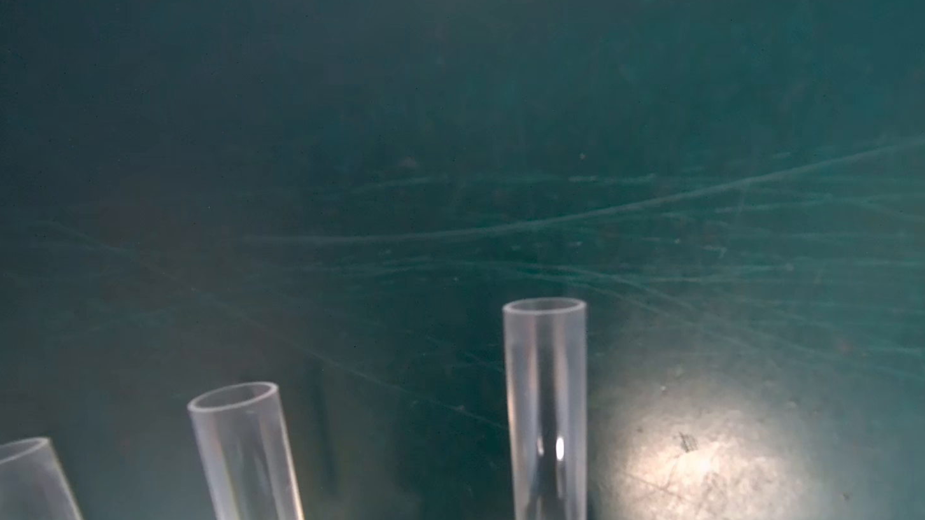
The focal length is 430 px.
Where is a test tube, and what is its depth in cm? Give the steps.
Position in the image: (542, 323)
Endpoints: (514, 491), (586, 491)
Apparent size = 586 − 514 = 72 px
Real size ≈ 1.6 cm
Depth = focal length × real size / apparent size = 430 × 1.6 / 72 = 9.6 cm
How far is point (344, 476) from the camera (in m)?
0.099
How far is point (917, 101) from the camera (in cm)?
7.7
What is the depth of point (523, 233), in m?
0.085
